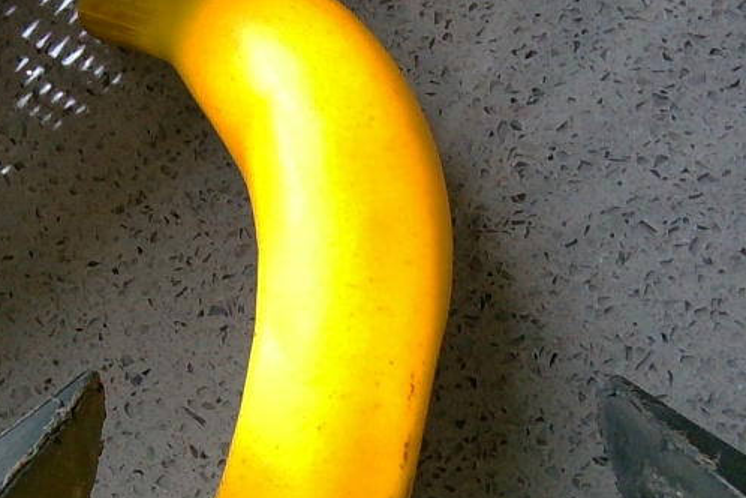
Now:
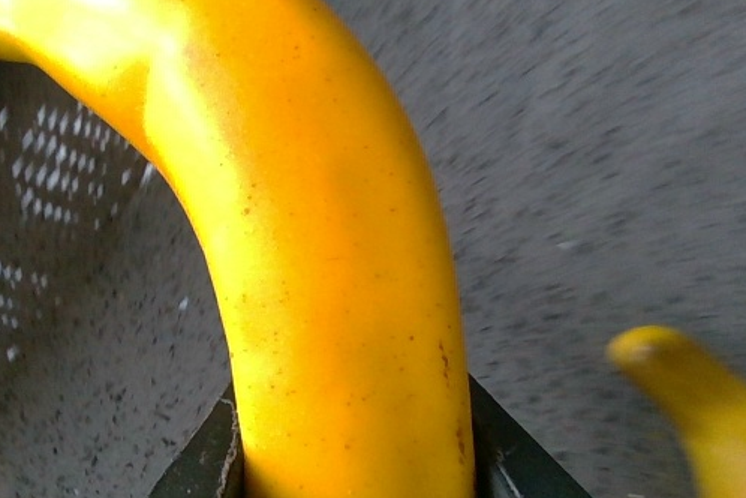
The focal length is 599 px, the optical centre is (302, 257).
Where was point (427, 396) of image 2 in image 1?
moved
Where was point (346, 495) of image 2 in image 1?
moved
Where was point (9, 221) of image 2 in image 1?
[15, 103]
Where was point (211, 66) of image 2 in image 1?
moved
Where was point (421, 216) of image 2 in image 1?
moved
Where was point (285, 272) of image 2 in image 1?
moved
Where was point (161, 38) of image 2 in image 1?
moved
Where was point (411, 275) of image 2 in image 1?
moved
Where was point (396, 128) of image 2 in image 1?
moved
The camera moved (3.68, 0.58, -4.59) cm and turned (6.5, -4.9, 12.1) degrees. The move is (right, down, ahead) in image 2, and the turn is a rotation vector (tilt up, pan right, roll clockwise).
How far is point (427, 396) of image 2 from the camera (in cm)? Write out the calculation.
Same point in image 1: it moved, so can't triangulate
Depth ≈ 7.2 cm
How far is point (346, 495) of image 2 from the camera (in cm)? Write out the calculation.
Same point in image 1: it moved, so can't triangulate
Depth ≈ 6.9 cm
